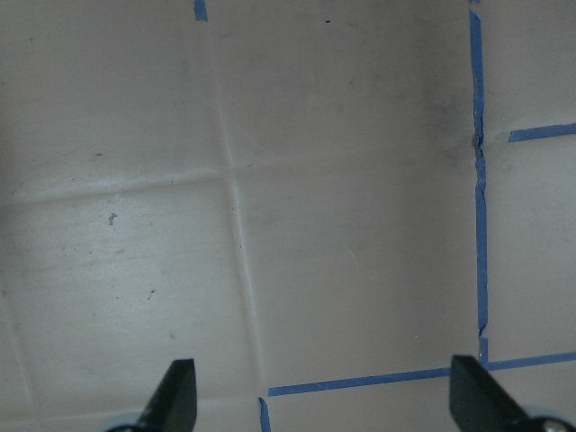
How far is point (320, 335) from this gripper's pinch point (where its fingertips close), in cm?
28.4

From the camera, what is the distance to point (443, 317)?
1.413ft

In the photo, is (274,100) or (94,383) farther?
(94,383)

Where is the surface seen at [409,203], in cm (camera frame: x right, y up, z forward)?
(11.5, 1.2, 40.5)

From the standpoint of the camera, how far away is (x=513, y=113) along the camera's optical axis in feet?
1.267

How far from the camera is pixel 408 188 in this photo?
1.317 feet

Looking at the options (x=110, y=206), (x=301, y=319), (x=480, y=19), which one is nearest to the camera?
(x=480, y=19)

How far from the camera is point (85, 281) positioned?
0.423 metres

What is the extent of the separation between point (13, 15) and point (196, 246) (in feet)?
0.860

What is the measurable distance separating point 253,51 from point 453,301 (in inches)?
12.25

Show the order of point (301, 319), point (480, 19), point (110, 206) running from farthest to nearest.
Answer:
point (301, 319) → point (110, 206) → point (480, 19)

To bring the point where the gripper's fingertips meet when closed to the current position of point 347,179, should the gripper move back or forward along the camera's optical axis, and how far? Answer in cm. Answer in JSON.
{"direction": "forward", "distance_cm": 24.0}

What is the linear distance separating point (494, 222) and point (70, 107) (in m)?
0.416

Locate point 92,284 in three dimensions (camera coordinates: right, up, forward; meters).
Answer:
(-0.200, -0.070, 0.424)

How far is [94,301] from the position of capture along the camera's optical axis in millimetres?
428

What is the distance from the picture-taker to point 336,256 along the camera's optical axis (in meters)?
0.417

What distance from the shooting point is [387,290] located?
0.424 m

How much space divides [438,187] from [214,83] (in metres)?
0.231

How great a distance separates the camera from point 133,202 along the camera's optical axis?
0.406 meters

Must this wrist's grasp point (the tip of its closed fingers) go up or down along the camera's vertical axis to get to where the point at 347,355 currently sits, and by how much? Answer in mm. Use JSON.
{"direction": "down", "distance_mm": 89}

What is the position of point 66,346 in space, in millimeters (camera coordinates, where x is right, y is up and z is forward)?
(-235, -137, 439)

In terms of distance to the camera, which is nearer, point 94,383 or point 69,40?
point 69,40

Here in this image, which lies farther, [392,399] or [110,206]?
[392,399]

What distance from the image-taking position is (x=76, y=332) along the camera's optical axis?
435 mm

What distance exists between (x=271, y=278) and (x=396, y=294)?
128 mm

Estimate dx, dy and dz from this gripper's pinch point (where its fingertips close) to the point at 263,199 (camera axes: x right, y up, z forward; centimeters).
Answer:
(-3.8, 7.4, 24.5)
